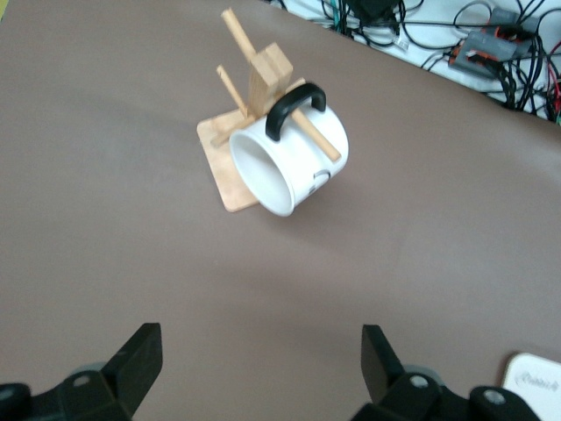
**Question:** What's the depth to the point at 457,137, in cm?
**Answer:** 64.2cm

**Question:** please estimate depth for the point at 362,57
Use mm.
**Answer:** 625mm

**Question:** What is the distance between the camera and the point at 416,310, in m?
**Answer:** 0.622m

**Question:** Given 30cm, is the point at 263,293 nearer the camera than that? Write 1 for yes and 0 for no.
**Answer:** 0

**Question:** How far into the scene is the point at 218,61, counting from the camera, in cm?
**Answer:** 59.7cm

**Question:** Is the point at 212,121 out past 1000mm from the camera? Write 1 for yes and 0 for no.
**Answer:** 0

